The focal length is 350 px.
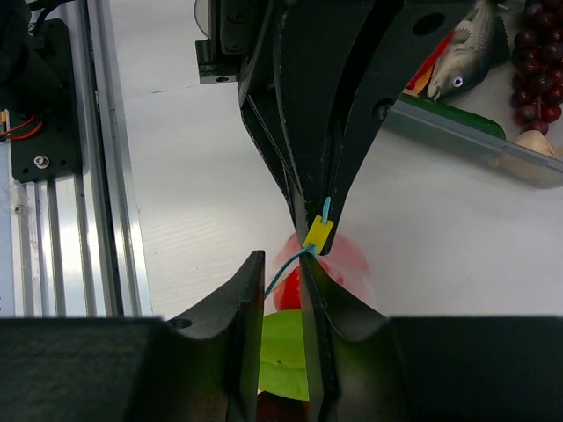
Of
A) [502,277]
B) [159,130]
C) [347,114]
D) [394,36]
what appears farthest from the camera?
[159,130]

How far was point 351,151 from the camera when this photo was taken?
129 mm

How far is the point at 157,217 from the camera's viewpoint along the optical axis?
0.36m

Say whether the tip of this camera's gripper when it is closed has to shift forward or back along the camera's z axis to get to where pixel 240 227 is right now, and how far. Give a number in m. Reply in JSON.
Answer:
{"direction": "forward", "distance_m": 0.209}

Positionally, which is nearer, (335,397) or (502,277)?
(335,397)

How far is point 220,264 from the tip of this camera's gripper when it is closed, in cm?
21.3

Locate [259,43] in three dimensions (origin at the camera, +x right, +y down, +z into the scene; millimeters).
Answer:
(-8, -53, 107)

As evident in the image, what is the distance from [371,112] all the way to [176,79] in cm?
34.4

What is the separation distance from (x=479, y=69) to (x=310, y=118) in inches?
13.17

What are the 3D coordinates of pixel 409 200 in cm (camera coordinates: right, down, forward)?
(13.2, -1.6, 36.4)

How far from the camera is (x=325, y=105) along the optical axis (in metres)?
0.11

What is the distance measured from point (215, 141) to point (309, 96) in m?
0.29

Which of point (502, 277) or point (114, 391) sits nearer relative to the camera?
point (114, 391)

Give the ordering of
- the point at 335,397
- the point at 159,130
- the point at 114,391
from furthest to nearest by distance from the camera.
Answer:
the point at 159,130
the point at 335,397
the point at 114,391

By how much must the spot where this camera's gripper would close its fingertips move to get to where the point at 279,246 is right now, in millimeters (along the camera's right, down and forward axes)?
(-4, 13, 204)

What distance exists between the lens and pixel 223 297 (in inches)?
3.67

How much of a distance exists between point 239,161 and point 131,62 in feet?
0.61

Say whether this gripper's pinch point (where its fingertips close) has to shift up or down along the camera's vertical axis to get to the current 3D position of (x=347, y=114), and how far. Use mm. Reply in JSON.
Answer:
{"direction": "up", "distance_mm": 53}

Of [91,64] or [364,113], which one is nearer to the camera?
[364,113]

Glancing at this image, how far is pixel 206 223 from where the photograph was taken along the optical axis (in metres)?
0.36

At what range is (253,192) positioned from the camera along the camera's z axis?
1.206 feet

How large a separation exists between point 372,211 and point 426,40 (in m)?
0.28

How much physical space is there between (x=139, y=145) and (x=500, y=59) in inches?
16.45

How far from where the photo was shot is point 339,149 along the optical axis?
0.13m

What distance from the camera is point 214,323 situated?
7.4cm

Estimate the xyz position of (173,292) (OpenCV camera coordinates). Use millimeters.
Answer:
(-111, 78, 344)

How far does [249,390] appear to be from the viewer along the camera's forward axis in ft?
0.34
